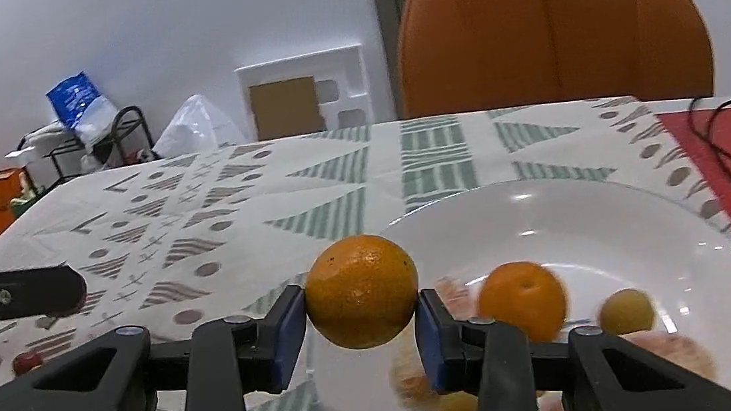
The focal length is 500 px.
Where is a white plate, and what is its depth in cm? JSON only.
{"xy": [606, 239], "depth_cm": 24.1}
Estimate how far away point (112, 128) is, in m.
1.702
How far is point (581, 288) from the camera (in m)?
0.233
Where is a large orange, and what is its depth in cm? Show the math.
Location: (362, 281)
Opposite edges: (361, 235), (361, 348)
Span in the image = 348 - 235 = 113 px
True span ~ 3.0 cm
Distance = focal length * true span / span in the image = 500 * 3.0 / 113 = 13.3 cm
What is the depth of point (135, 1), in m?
1.623
